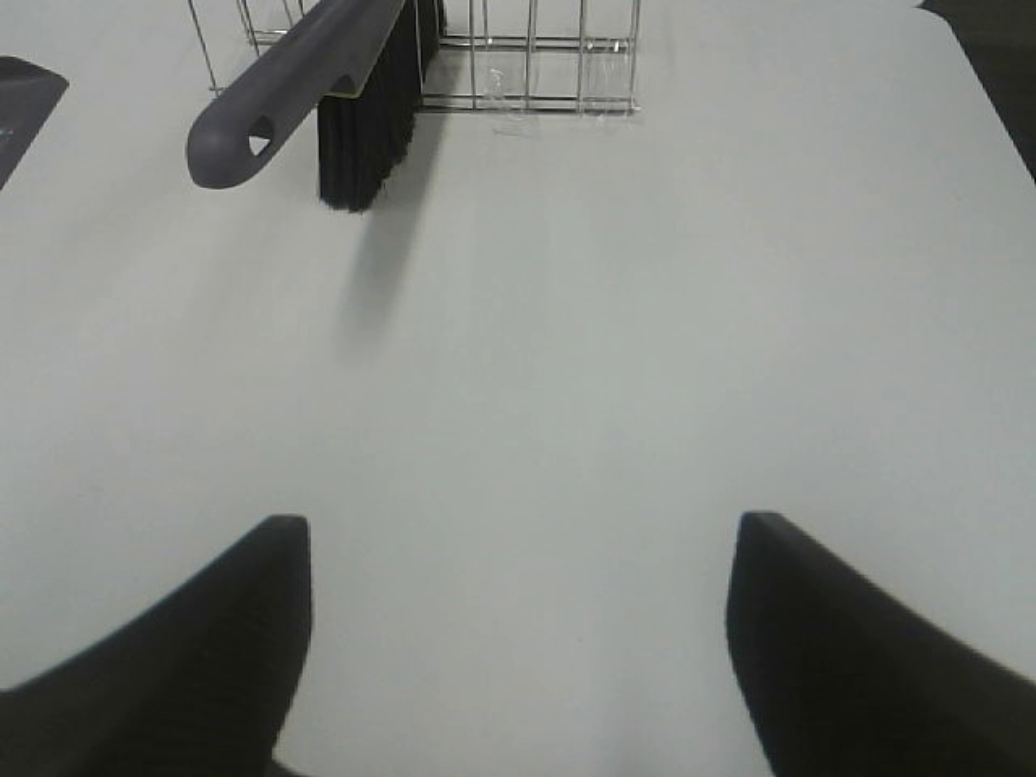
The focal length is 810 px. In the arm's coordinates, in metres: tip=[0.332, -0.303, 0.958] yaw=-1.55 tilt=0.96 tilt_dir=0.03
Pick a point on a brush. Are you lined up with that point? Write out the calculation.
Brush: at (293, 89)
Where the gripper would land, going straight down: below the picture
Offset right in the picture: about -0.095 m
Offset up in the picture: about 0.259 m
Picture right, in the arm's axes = (cos(yaw), sin(yaw)) = (cos(-1.55), sin(-1.55)) = (0.021, -1.000)
Picture up, in the arm's axes = (-sin(yaw), cos(yaw)) = (1.000, 0.021)
Move = offset right * picture right + offset up * picture up = -0.095 * (0.021, -1.000) + 0.259 * (1.000, 0.021) = (0.257, 0.100) m
New position = tip + move = (0.332, -0.303) + (0.257, 0.100) = (0.589, -0.203) m
Distance to move = sqrt(0.257^2 + 0.100^2) = 0.276 m
Lined up (within 0.02 m)? 0.276 >= 0.02, so no
